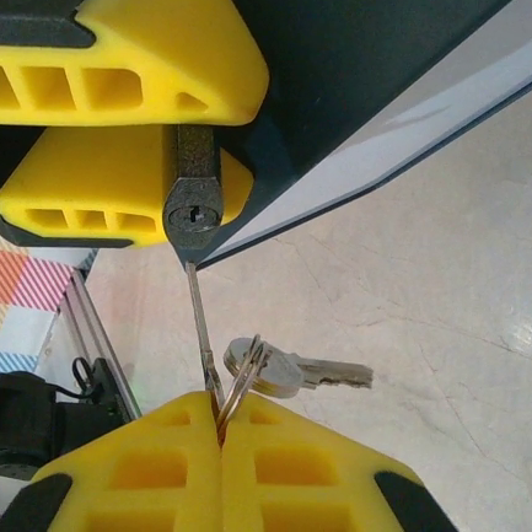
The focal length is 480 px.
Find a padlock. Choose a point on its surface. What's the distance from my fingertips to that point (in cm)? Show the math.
Where the fingertips would meet: at (220, 420), depth ~ 9.3 cm
Padlock: at (192, 194), depth ~ 9.8 cm
Ahead = object depth - fingertip depth = 9.8 - 9.3 = 0.5 cm
Right of the fingertips ~ -0.6 cm
Down from the fingertips ~ -4.4 cm
Distance = sqrt(ahead**2 + right**2 + down**2) = sqrt(0.5**2 + (-0.6)**2 + (-4.4)**2) = 4.5 cm
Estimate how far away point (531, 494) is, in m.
0.21
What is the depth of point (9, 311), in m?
0.75
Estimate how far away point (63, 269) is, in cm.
76.3
